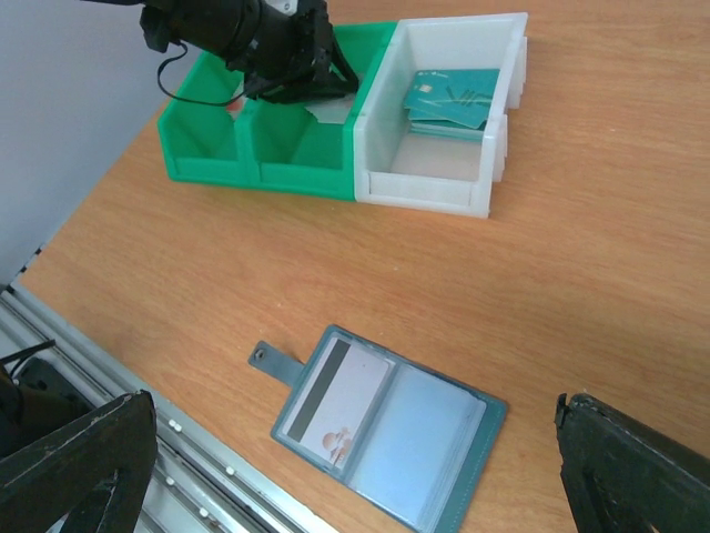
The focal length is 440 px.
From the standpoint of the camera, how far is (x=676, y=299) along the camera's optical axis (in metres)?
0.307

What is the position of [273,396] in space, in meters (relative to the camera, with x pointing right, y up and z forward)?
(-0.067, -0.113, 0.370)

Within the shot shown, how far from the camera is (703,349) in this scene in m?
0.289

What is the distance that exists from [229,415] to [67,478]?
329 mm

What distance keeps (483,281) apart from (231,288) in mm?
242

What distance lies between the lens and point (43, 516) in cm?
6.3

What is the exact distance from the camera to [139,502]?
88 millimetres

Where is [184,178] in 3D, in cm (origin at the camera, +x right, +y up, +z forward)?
(-18.7, 9.5, 48.6)

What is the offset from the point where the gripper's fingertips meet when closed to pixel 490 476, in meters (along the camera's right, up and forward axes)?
(0.094, -0.111, 0.198)

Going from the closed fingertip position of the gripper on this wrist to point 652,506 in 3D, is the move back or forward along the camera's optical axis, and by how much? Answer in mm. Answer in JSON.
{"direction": "back", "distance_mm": 31}

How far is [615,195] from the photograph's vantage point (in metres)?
0.356

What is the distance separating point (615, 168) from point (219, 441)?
40.9cm

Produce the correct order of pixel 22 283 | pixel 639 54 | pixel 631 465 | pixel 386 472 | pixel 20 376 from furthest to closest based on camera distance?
1. pixel 22 283
2. pixel 20 376
3. pixel 639 54
4. pixel 386 472
5. pixel 631 465

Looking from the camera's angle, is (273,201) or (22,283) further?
(22,283)

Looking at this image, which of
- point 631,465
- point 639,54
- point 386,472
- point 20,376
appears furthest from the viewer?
point 20,376

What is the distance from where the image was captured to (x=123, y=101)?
652mm

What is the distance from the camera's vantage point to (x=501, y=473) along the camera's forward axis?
0.960 feet

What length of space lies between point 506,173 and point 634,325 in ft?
0.546

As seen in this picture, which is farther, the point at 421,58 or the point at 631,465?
the point at 421,58

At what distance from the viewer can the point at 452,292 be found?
36.3cm

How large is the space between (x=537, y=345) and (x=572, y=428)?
0.839 ft

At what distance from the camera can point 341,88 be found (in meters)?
0.424

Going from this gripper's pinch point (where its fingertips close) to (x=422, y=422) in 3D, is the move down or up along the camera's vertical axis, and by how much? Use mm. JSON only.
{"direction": "down", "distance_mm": 81}

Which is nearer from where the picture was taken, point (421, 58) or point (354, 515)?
point (354, 515)

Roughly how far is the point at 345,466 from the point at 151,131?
525 millimetres

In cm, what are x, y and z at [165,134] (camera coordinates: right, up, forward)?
(-20.4, 14.1, 47.6)

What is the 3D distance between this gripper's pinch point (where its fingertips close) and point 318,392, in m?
0.262
